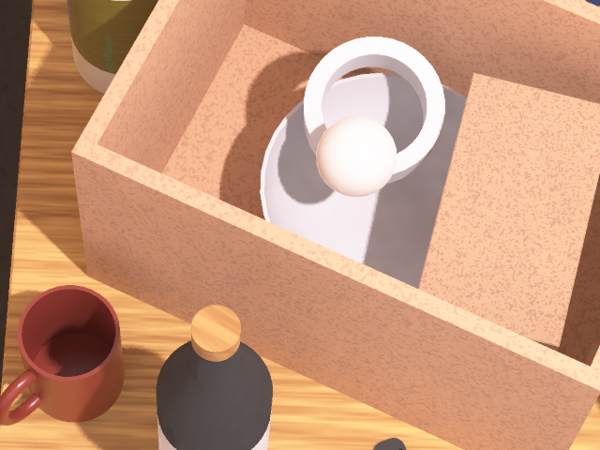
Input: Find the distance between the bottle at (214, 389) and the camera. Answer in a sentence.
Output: I'd estimate 130 centimetres.
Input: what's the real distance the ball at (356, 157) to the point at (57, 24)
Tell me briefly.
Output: About 35 centimetres.
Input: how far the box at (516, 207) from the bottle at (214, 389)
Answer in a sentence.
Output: My estimate is 27 centimetres.
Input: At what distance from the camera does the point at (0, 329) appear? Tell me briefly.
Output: Approximately 223 centimetres.
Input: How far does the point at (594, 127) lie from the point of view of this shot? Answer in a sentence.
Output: It's 145 centimetres away.
